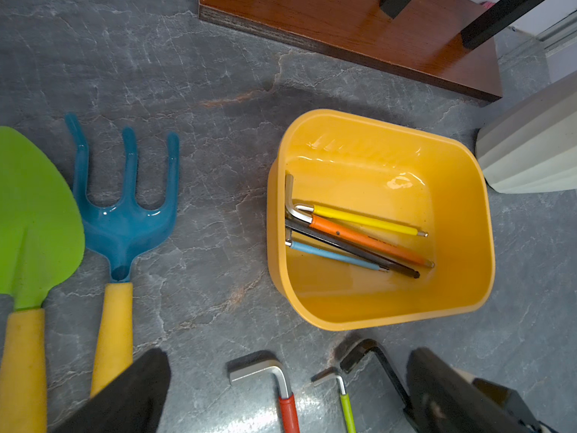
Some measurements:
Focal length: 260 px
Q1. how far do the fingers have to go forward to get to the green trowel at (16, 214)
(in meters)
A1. 0.092

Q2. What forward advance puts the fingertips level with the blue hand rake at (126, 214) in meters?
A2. 0.114

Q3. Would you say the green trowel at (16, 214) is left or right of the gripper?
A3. left

